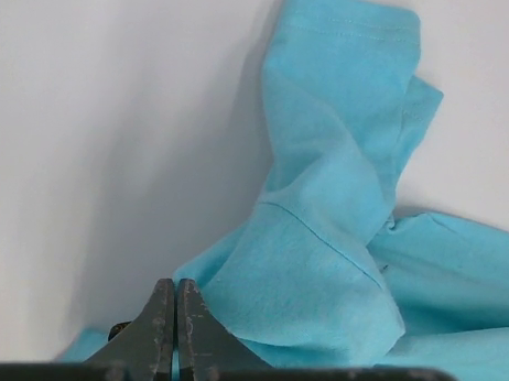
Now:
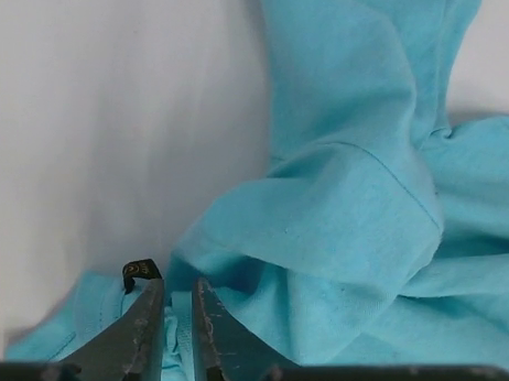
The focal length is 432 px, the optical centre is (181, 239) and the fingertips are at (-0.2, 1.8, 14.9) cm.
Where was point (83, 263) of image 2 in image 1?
[83, 318]
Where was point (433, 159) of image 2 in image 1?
[379, 242]
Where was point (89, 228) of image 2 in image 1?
[90, 290]
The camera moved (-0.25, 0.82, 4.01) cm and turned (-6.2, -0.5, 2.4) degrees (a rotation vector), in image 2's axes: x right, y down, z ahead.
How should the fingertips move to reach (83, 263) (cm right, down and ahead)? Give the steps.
Match in image 1: (83, 318)
Lens distortion: small
With the camera's turn undone = (83, 318) rotated by (6.2, 0.5, -2.4) degrees = (91, 274)
Disparity in y = 274 - 263 = 11 px
Pixels from centre = 274 - 239 = 35 px
Depth = (focal length * move down - pixels from centre * move ahead) / disparity = (432 * 0.82 - 35 * 4.01) / 11 = (354.24 - 140.35) / 11 = 213.89 / 11 = 19.4 cm
Right of the camera = (x - centre x) * depth / focal length = (83 - 181) * 19.4 / 432 = -4.4 cm
Down from the camera = (y - centre y) * depth / focal length = (263 - 239) * 19.4 / 432 = 1.1 cm
Offset = (right, down, depth) - fingertips = (-4.4, 1.1, 19.4) - (-0.2, 1.8, 14.9) = (-4.2, -0.7, 4.5) cm
Between the fingers? no
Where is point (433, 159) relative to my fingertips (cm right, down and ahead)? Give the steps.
Match in image 1: (379, 242)
Lens distortion: small
With the camera's turn undone = (379, 242) rotated by (6.2, 0.5, -2.4) degrees = (384, 187)
Disparity in x = 384 - 433 = -49 px
Pixels from centre = 384 - 181 = 203 px
Depth = (focal length * move right - pixels from centre * move ahead) / disparity = (432 * (-0.25) - 203 * 4.01) / (-49) = (-108 - 814.03) / (-49) = -922.03 / (-49) = 18.8 cm
Right of the camera = (x - centre x) * depth / focal length = (433 - 181) * 18.8 / 432 = 11.0 cm
Down from the camera = (y - centre y) * depth / focal length = (159 - 239) * 18.8 / 432 = -3.5 cm
Offset = (right, down, depth) - fingertips = (11.0, -3.5, 18.8) - (-0.2, 1.8, 14.9) = (11.2, -5.3, 3.9) cm
Between the fingers? no
